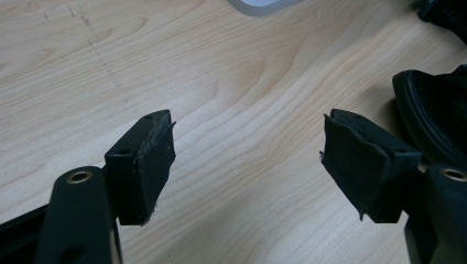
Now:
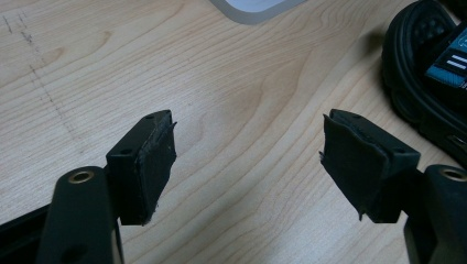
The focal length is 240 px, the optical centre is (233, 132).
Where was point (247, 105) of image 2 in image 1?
[252, 74]
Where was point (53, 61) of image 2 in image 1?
[105, 37]
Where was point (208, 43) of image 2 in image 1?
[222, 29]
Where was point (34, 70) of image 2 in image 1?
[91, 43]
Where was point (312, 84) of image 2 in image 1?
[305, 62]
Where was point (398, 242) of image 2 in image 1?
hidden
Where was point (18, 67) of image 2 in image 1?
[80, 41]
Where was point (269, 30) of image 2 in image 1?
[271, 21]
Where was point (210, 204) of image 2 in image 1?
[222, 141]
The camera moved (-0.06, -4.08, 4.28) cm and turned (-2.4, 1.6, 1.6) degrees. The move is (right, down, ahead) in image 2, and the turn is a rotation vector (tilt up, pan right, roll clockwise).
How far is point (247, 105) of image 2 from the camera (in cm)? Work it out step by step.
Match in image 1: (252, 74)
Lens distortion: small
Corrected for the turn = (252, 74) rotated by (2.4, -1.6, -1.6) degrees = (244, 63)
Parallax in y = 63 − 105 = -42 px
Pixels from centre = 63 − 132 = -69 px
Depth = (focal length × move down − pixels from centre × move ahead) ÷ parallax = (240 × (-4.08) − (-69) × 4.28) ÷ (-42) = (-979.2 − (-295.32)) ÷ (-42) = -683.88 ÷ (-42) = 16.3 cm
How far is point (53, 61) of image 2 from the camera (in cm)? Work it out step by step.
Match in image 1: (105, 37)
Lens distortion: small
Corrected for the turn = (105, 37) rotated by (2.4, -1.6, -1.6) degrees = (91, 27)
Parallax in x = 91 − 53 = 38 px
Pixels from centre = 91 − 233 = -142 px
Depth = (focal length × move right − pixels from centre × move ahead) ÷ parallax = (240 × (-0.06) − (-142) × 4.28) ÷ 38 = (-14.4 − (-607.76)) ÷ 38 = 593.36 ÷ 38 = 15.6 cm
